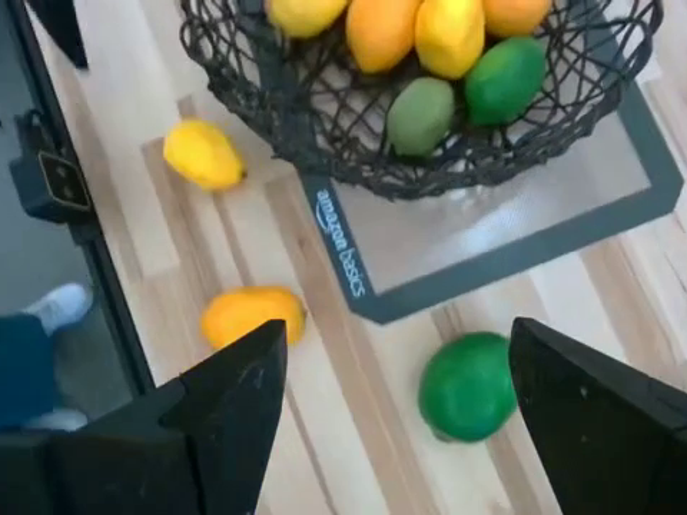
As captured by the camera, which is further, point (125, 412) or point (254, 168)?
point (254, 168)

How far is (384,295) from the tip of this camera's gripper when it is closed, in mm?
275

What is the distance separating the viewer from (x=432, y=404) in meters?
0.325

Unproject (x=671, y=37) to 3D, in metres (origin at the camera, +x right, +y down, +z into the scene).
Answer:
(0.283, -0.190, 0.391)

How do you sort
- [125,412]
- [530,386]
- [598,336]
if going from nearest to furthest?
[125,412] → [530,386] → [598,336]

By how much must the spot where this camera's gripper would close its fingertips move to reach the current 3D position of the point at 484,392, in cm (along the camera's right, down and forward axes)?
(8.3, 7.3, 20.6)

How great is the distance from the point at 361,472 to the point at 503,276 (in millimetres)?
195

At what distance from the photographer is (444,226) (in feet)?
1.264

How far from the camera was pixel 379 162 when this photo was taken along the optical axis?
1.285 feet

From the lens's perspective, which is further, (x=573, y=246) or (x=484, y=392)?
(x=573, y=246)

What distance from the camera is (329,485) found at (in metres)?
0.369

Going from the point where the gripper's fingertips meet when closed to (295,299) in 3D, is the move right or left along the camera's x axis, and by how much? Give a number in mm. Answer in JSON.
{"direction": "left", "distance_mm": 50}

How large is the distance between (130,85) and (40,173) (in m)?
0.117

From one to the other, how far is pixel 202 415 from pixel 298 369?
1.068ft

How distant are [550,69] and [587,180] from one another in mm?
100

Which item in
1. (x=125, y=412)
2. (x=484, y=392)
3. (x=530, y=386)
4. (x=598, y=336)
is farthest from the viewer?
(x=598, y=336)

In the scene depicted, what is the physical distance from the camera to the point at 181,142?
1.182 ft

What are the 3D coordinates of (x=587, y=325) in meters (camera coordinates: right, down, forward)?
(0.197, 0.055, 0.369)

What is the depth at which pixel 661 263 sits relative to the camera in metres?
0.371

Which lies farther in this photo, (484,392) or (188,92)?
(188,92)

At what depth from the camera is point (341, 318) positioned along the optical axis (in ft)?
1.255

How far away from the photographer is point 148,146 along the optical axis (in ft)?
1.340

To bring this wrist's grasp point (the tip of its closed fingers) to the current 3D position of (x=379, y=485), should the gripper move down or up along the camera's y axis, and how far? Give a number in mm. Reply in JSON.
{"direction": "down", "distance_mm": 162}

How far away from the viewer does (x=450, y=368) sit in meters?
0.323

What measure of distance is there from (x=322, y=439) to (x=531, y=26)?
0.365m

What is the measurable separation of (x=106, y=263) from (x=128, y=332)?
0.200ft

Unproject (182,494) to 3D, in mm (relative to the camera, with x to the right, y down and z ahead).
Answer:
(-20, 29, 57)
